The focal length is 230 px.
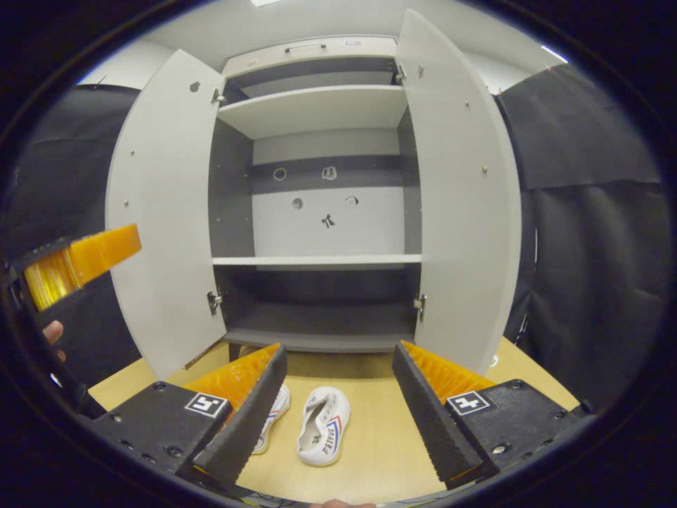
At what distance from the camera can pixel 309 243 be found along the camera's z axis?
715mm

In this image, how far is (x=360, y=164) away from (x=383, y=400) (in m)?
0.731

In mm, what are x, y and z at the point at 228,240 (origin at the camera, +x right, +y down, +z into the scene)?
(-293, -41, 552)

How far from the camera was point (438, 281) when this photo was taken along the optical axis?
1.131 feet

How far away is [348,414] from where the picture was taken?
1.084 ft

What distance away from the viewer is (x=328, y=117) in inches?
21.43

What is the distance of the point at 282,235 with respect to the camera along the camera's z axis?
71.9cm

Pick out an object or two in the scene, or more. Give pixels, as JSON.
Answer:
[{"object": "floor", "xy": [374, 438]}]

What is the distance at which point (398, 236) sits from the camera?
0.684 m

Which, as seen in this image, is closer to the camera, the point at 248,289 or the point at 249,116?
the point at 249,116

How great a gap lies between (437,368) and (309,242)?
641 millimetres

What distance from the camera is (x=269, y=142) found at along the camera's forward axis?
66.2 cm

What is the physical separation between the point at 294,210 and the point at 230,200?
211 millimetres

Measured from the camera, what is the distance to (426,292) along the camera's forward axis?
0.404 m

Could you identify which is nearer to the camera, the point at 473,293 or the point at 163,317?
the point at 473,293

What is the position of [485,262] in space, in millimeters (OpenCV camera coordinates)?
(158, 9, 205)

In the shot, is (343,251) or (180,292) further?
(343,251)

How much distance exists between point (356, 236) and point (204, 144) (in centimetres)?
52.6
